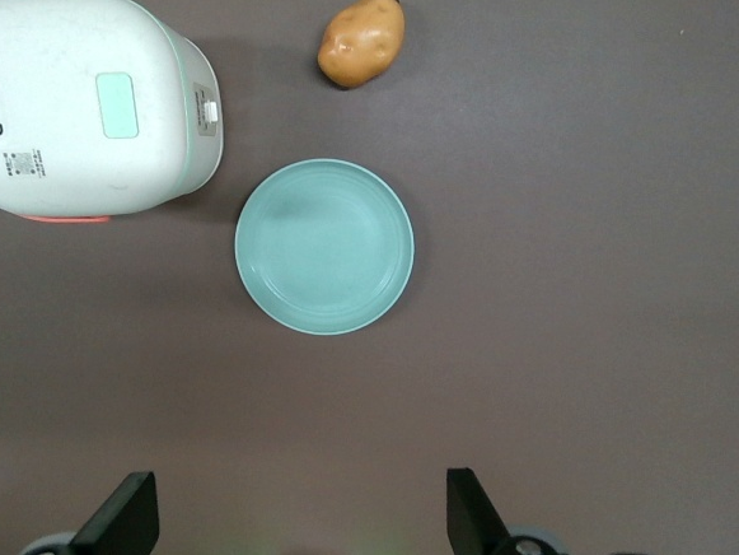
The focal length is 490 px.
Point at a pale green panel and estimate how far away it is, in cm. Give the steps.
Location: (117, 105)
Edge pixels: (113, 72), (121, 138)
Apparent size = sqrt((121 - 113)^2 + (138 - 72)^2) = 66 px
Real size: about 4.5 cm
Depth = focal length * real size / apparent size = 490 * 4.5 / 66 = 33.4 cm
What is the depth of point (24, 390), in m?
0.64
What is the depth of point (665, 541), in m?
0.67
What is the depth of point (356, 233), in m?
0.55
